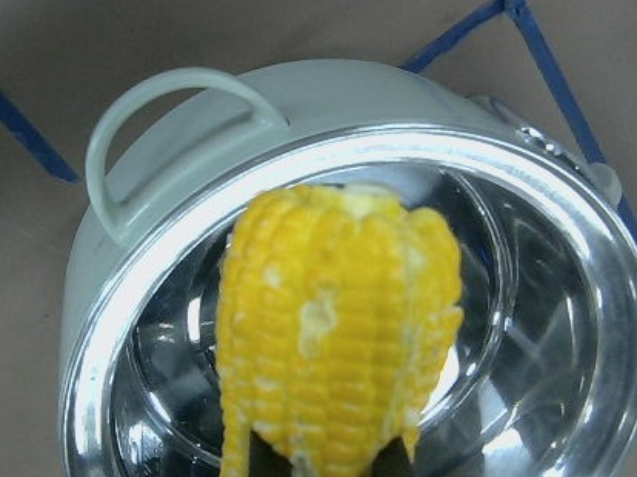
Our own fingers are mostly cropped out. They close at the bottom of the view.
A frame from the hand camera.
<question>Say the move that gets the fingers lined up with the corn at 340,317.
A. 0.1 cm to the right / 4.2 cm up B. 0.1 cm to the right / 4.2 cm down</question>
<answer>A</answer>
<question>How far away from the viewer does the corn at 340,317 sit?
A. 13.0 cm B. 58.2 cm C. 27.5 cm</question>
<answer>A</answer>
